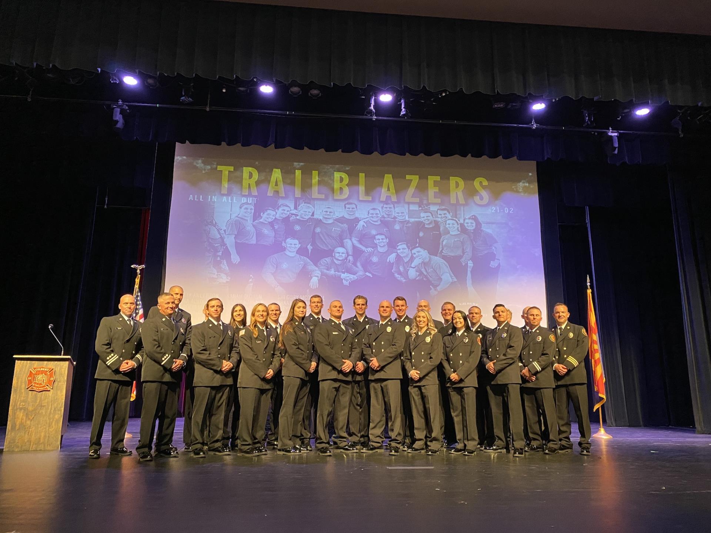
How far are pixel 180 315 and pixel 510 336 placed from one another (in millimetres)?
3040

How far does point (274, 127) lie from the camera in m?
7.33

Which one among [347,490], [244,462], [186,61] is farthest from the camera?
[186,61]

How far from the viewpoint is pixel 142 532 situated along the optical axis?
7.80ft

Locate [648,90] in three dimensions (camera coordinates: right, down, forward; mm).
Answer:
(3241, -1949, 6254)

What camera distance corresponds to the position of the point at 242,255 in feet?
23.3

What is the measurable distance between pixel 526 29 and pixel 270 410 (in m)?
4.89

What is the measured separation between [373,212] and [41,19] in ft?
13.7

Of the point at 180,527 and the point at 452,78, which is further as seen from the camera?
the point at 452,78

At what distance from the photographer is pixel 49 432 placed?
507 cm

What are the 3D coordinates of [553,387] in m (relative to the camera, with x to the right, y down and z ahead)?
(1.83, 1.11, 5.21)

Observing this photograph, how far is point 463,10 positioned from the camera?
5.97 meters

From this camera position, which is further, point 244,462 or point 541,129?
point 541,129

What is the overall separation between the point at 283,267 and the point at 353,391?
2.29 meters

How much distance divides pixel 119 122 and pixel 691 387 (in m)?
8.10

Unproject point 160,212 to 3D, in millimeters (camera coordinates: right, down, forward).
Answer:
(-2537, -706, 7352)

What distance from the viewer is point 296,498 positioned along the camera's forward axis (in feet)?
9.99

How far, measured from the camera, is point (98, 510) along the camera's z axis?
2.74 metres

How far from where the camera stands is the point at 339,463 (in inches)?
170

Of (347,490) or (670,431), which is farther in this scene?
(670,431)

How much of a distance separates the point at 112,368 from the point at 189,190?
3.13m

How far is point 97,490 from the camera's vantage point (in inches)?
127

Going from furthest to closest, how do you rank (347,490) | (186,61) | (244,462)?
(186,61) > (244,462) > (347,490)
